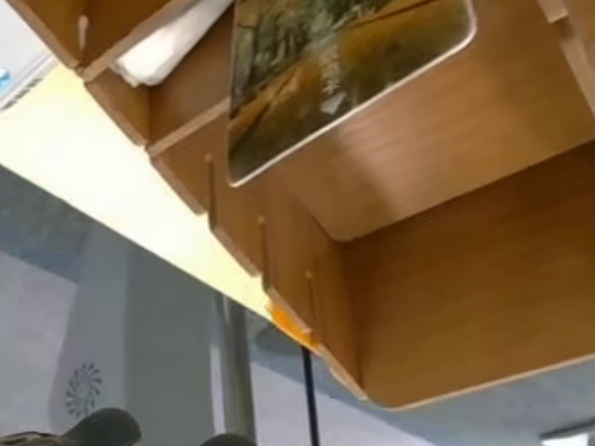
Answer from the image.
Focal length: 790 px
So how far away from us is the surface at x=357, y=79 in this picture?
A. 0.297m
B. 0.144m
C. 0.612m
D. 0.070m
B
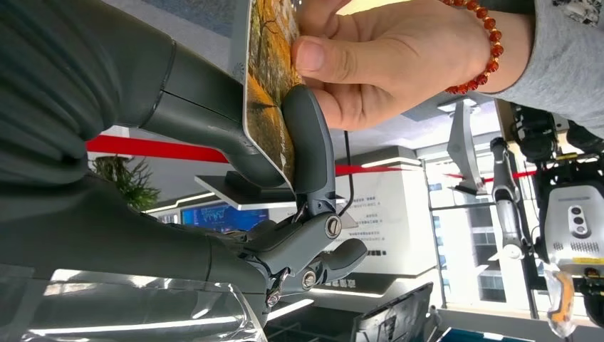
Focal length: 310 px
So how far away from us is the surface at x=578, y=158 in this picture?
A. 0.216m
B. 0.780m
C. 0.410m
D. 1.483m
D
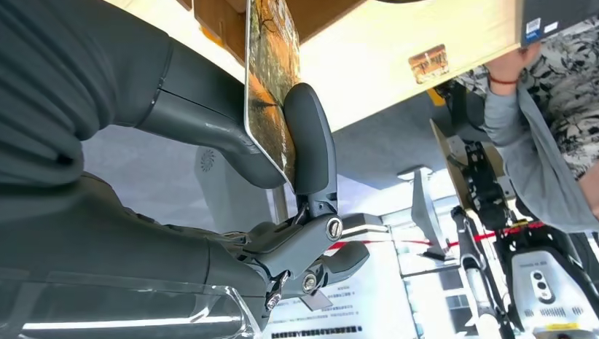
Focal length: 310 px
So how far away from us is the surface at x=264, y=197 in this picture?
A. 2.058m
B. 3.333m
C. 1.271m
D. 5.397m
C
